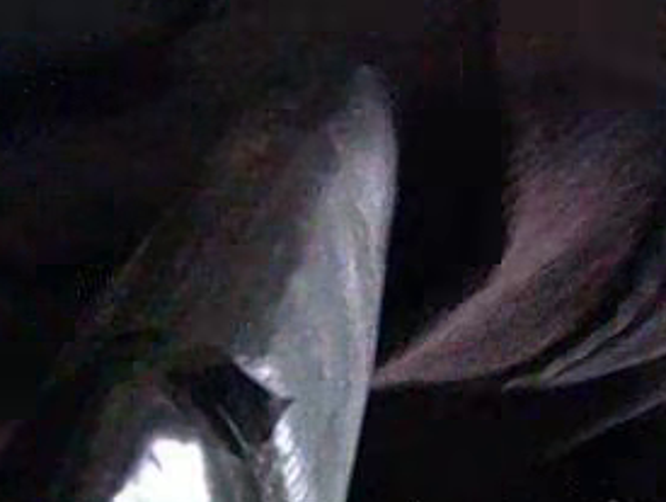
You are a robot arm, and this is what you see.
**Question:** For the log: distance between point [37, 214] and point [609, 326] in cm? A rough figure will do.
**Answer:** 6

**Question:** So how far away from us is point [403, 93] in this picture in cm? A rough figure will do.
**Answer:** 10

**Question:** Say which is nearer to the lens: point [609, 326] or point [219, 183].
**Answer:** point [219, 183]

